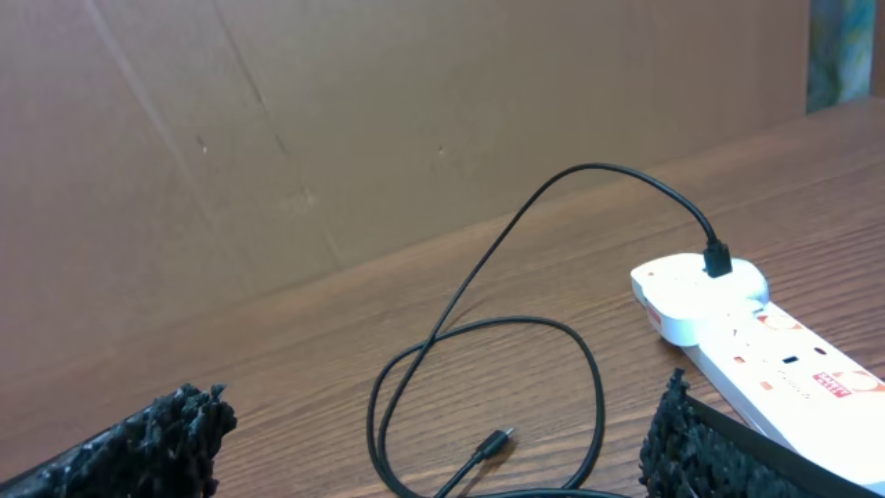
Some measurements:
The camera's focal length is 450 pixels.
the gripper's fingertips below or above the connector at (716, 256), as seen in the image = Below.
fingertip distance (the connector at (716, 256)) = 26.5 cm.
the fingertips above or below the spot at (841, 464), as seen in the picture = Above.
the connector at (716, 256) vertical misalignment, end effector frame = 5.4 cm down.
